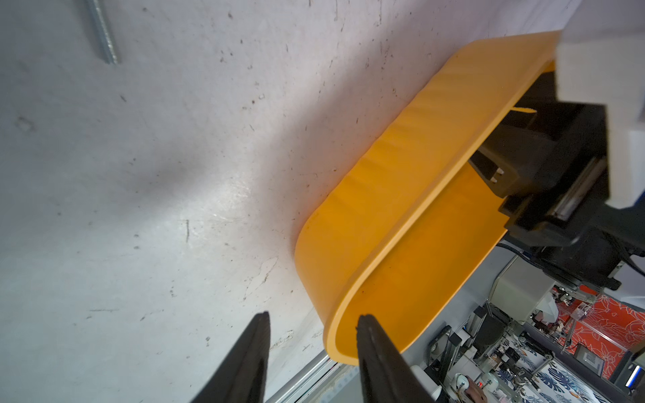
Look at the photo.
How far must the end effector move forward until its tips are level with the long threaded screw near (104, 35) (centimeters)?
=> About 2.6 centimeters along the axis.
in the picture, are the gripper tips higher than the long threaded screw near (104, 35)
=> No.
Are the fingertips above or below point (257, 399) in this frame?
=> In the frame, the fingertips are above point (257, 399).
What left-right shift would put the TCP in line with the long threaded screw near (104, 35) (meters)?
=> 0.069 meters to the left, approximately.
